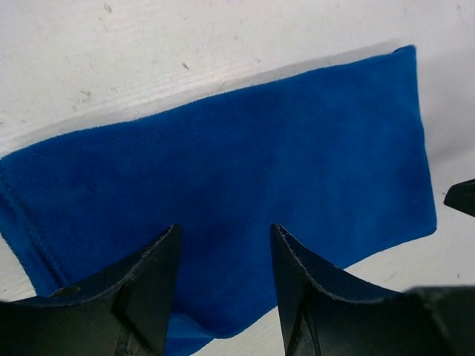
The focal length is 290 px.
The blue cloth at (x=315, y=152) lies roughly 4 inches from the fingertips.
